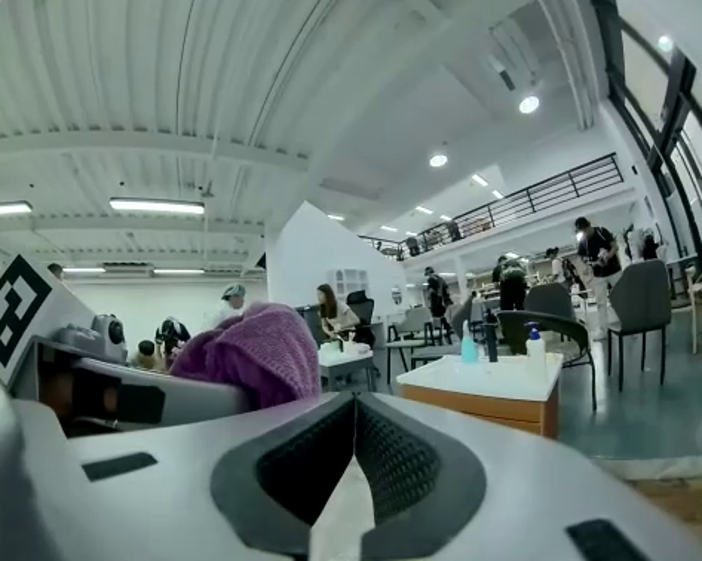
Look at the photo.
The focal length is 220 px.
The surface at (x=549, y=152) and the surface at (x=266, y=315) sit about 6.91 metres from each other.
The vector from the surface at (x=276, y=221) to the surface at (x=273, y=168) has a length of 1.24 metres.
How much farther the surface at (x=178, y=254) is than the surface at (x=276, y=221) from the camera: 0.69 metres.
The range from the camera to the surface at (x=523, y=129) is 4.00 metres.
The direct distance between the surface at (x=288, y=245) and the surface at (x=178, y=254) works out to 2.59 metres.
